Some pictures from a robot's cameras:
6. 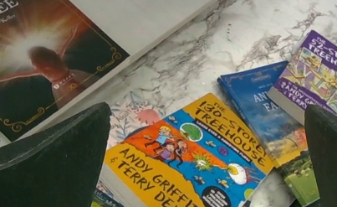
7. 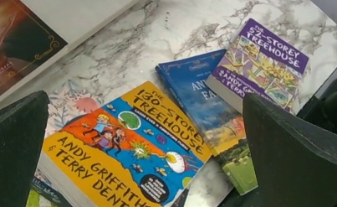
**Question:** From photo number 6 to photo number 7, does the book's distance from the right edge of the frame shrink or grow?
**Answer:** grow

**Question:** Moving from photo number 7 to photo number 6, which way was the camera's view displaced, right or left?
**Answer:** left

